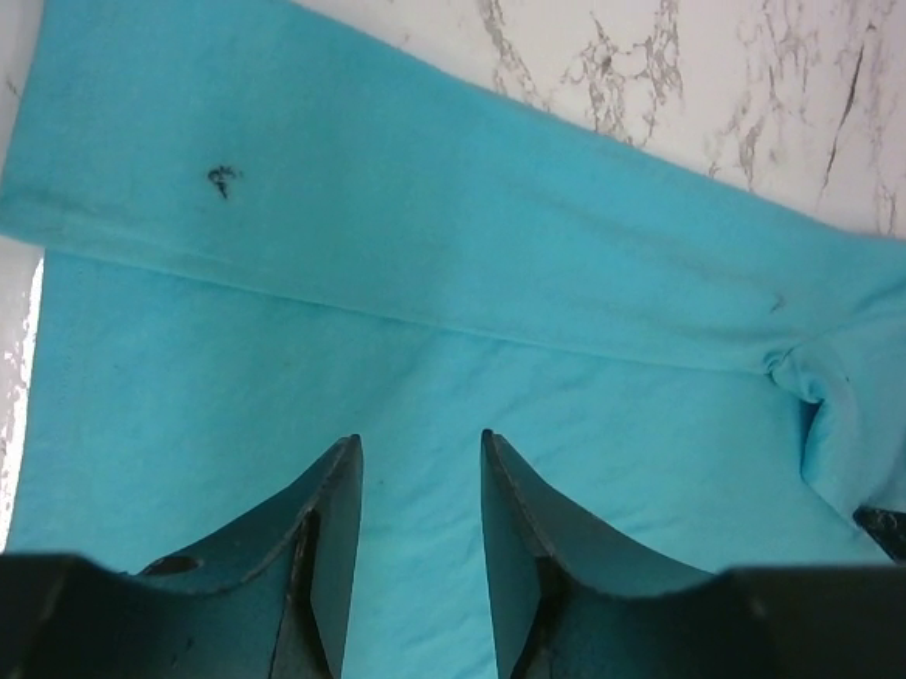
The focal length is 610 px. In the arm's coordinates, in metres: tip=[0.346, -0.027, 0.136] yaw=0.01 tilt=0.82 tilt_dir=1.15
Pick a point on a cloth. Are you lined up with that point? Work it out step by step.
Cloth: pixel (317, 241)
Going straight down, the gripper lands at: (302, 377)
Gap right in the picture ≈ 0.008 m
Gap up in the picture ≈ 0.057 m
Picture right, in the arm's axes = (cos(yaw), sin(yaw)) = (cos(0.01), sin(0.01)) = (1.000, 0.010)
Picture up, in the arm's axes = (-sin(yaw), cos(yaw)) = (-0.010, 1.000)
Move = gap right × picture right + gap up × picture up = 0.008 × (1.000, 0.010) + 0.057 × (-0.010, 1.000) = (0.007, 0.057) m
Goal = tip + move = (0.346, -0.027) + (0.007, 0.057) = (0.353, 0.030) m
Length of the move = √(0.007² + 0.057²) = 0.057 m
Lined up (within 0.02 m)? 0.057 ≥ 0.02, so no
